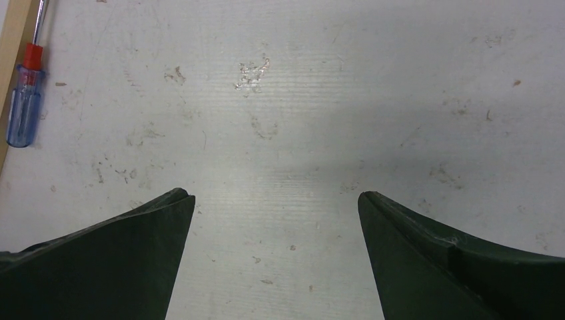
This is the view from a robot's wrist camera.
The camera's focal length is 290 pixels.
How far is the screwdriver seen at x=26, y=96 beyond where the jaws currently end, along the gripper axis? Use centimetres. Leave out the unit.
14.0
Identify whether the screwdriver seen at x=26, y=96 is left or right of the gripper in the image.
left
